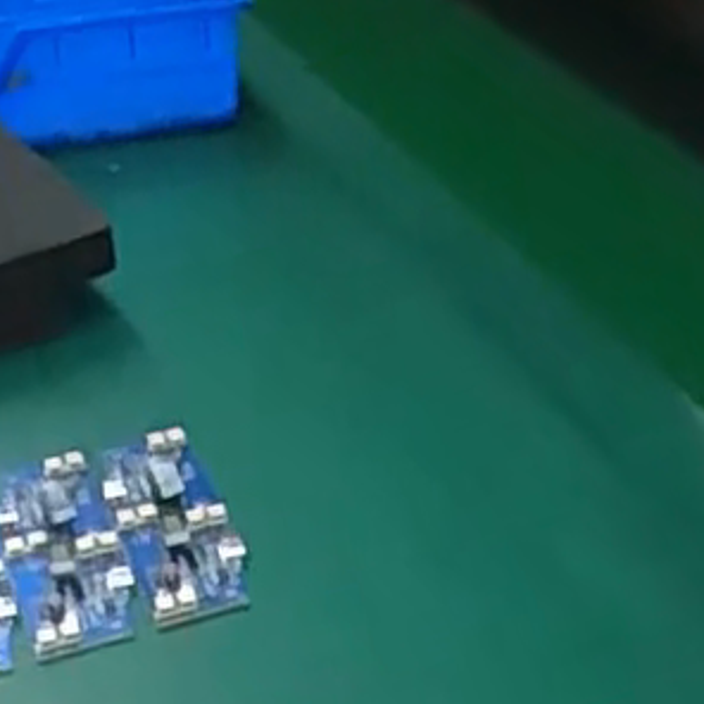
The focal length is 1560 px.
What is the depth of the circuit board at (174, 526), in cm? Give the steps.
Opposite edges: (146, 432), (221, 614)
Real span: about 6.7 cm
Span in the image = sqrt((221 - 146)^2 + (614 - 432)^2) = 197 px
Depth = focal length * real span / span in the image = 1560 * 6.7 / 197 = 53.1 cm
